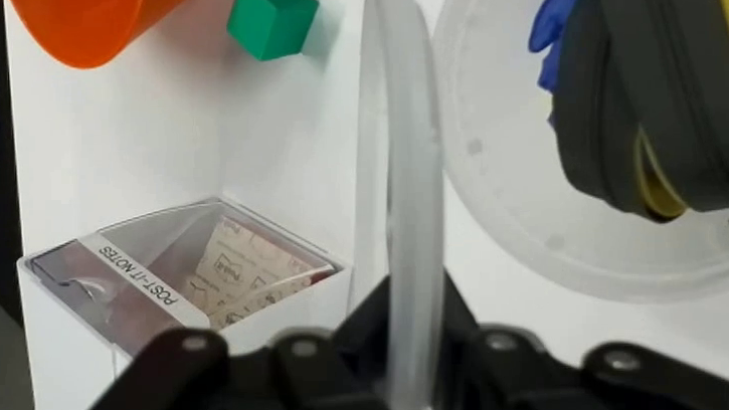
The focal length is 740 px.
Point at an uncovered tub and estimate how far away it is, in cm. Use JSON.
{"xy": [501, 148], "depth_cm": 23.6}
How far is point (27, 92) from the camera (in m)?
0.64
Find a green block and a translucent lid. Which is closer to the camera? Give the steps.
Green block: at (274, 16), depth: about 34.6 cm
Translucent lid: at (414, 148), depth: about 13.2 cm
Depths: 13.2 < 34.6
Answer: translucent lid
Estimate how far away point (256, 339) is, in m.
0.37
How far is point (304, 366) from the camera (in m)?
0.12
